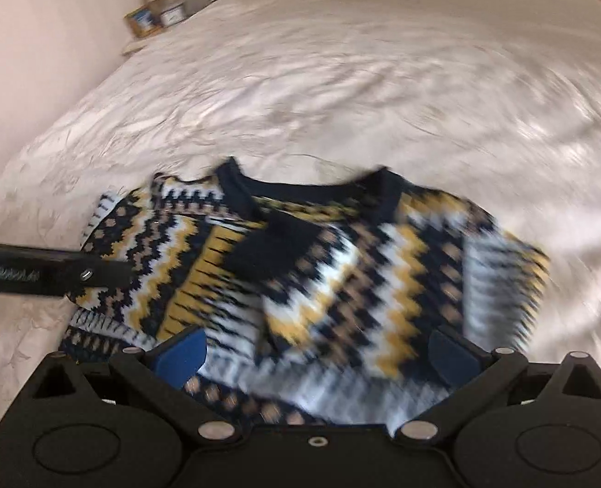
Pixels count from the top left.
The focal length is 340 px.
[request] Roughly how much farther back than the spot at pixel <453, 74> is the spot at pixel <485, 24>? Measure in cm.
[reply] roughly 14.1 cm
[request] Roughly how much farther back than the spot at pixel <470, 355> is the spot at pixel <514, 341>? Measure in cm.
[reply] roughly 8.9 cm
[request] Roughly how much farther back than the spot at pixel <119, 361> is the spot at pixel <453, 287>? Measure in cm.
[reply] roughly 14.2 cm
